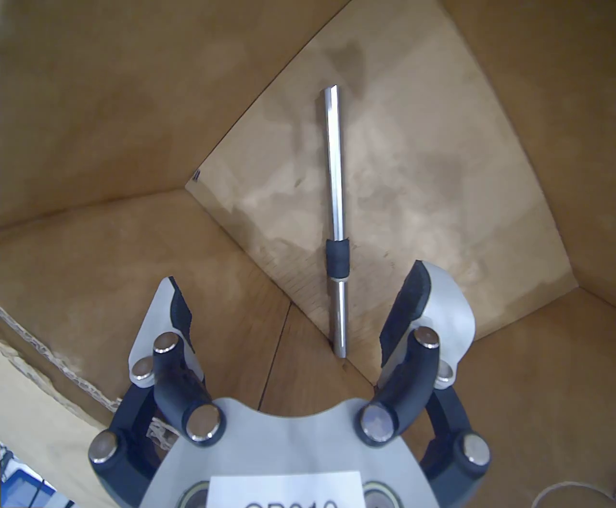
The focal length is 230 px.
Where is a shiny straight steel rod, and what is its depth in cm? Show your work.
Location: (337, 247)
Edges: (333, 86), (340, 357)
Size in the image = √((340 − 333)² + (357 − 86)²) = 271 px
Real size ≈ 24.1 cm
Distance from the camera = focal length × real size / size in the image = 230 × 24.1 / 271 = 20.5 cm
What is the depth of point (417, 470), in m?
0.059
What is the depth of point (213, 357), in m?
0.145
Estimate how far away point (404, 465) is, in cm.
6.0
